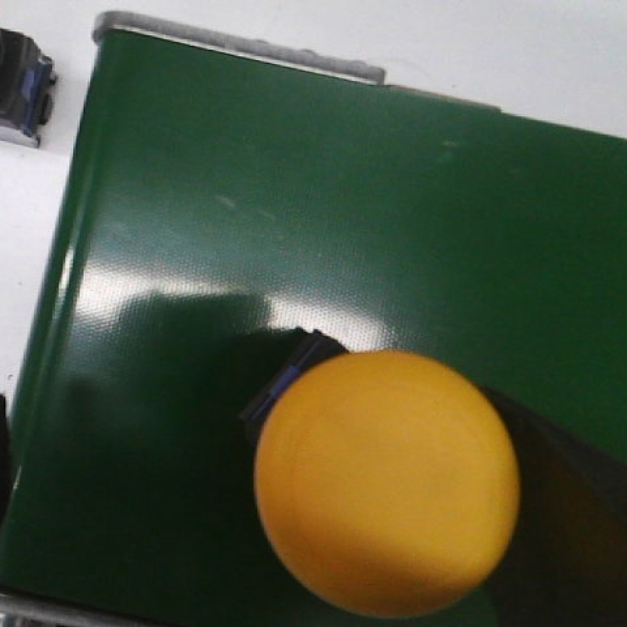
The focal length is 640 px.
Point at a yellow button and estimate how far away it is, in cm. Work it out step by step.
Location: (385, 473)
Edge pixels: (257, 494), (516, 474)
Size in pixels = sqrt((516 - 257)^2 + (494 - 474)^2) = 260 px
Actual size: about 3.8 cm
Distance from the camera = focal length * actual size / size in pixels = 640 * 3.8 / 260 = 9.4 cm
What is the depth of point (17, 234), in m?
0.239
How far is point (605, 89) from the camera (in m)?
0.246
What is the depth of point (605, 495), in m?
0.076
